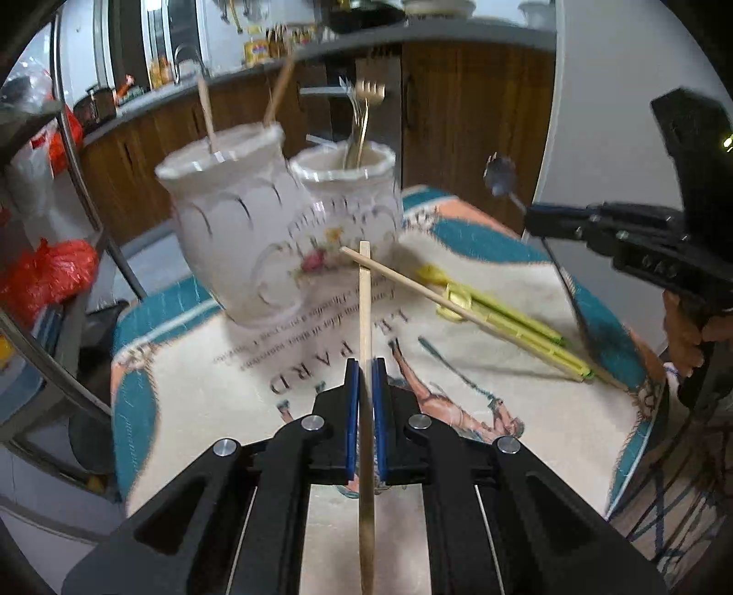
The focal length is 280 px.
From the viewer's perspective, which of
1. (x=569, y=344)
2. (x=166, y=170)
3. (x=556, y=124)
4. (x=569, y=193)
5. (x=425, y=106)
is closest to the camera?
(x=166, y=170)

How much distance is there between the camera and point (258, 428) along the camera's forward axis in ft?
0.497

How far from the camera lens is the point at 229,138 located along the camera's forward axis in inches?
6.43

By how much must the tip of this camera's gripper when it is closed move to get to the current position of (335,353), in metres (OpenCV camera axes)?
(-0.019, 0.001, 0.059)

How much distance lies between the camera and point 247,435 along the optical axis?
0.485ft

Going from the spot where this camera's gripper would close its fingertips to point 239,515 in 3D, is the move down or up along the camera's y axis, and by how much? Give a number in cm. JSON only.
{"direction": "down", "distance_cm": 2.2}

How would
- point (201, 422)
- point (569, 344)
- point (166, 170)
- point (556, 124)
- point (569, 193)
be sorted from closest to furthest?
point (166, 170), point (201, 422), point (569, 344), point (556, 124), point (569, 193)

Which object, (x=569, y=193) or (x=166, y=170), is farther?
(x=569, y=193)

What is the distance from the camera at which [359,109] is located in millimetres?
201

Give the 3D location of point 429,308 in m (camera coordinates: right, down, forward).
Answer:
(0.052, 0.006, 0.214)

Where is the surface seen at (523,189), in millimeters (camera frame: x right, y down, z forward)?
(309, -216, 451)

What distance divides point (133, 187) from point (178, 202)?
1534 mm

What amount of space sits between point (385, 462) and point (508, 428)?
11.8 cm

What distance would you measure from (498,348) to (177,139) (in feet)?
5.298

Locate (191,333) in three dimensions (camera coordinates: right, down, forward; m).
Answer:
(-0.143, 0.027, 0.202)

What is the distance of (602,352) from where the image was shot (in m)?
0.168

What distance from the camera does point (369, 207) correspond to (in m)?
0.184

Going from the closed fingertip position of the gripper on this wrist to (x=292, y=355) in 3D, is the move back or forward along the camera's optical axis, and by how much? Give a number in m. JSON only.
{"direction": "forward", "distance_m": 0.059}

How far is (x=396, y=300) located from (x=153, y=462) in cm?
22.2

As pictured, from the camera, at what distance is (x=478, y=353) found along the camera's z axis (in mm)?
183

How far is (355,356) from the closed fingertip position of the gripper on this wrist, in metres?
0.057

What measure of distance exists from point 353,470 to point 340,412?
0.022 meters

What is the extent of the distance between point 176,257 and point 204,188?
1.368m

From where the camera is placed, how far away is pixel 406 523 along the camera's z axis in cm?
11.1

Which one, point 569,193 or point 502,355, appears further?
point 569,193

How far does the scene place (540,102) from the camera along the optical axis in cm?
31.6

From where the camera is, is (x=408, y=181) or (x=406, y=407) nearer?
(x=406, y=407)
